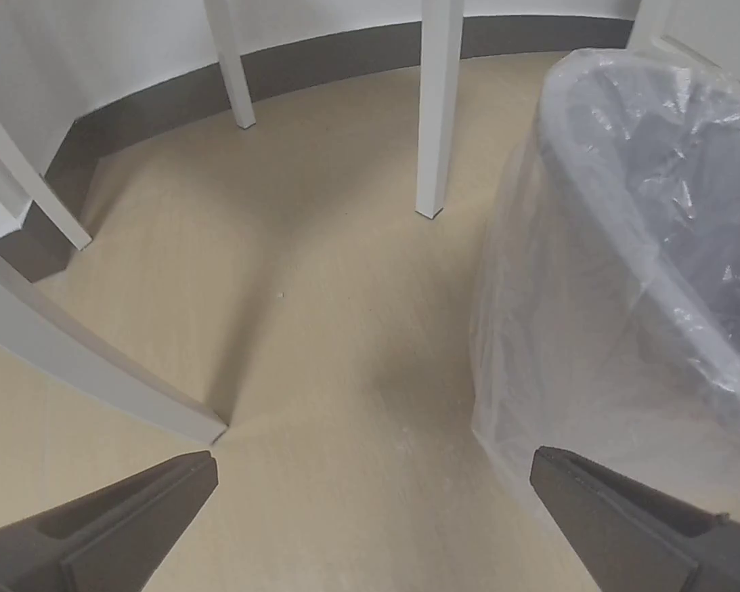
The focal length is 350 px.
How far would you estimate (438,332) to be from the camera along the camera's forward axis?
0.331 metres

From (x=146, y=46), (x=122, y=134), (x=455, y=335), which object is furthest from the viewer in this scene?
(x=122, y=134)

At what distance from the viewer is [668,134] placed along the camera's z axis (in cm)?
15.7

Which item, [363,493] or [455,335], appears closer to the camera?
[363,493]

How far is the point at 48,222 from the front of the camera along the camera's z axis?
36.7cm

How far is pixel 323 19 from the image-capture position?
0.518 metres

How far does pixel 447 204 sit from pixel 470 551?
14.31 inches

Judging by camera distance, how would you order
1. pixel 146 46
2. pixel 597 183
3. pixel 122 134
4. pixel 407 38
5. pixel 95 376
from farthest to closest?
1. pixel 407 38
2. pixel 122 134
3. pixel 146 46
4. pixel 95 376
5. pixel 597 183

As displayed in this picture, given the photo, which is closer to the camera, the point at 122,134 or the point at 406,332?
the point at 406,332

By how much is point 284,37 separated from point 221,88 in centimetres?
14.6

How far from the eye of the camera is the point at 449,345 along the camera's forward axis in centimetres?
32.3

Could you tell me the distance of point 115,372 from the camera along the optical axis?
166 millimetres

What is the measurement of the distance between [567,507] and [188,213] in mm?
502

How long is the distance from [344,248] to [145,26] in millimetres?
511

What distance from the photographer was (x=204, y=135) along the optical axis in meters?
0.546

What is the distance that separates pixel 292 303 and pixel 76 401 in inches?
10.55

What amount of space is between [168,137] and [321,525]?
0.659m

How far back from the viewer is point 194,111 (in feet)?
1.837

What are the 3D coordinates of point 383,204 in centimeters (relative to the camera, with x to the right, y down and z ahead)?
(1.7, -11.3, 42.4)

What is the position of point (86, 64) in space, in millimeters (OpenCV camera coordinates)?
(-480, -386, 414)

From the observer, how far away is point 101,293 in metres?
0.378

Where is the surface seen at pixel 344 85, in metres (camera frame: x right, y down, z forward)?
(-0.050, -0.405, 0.605)
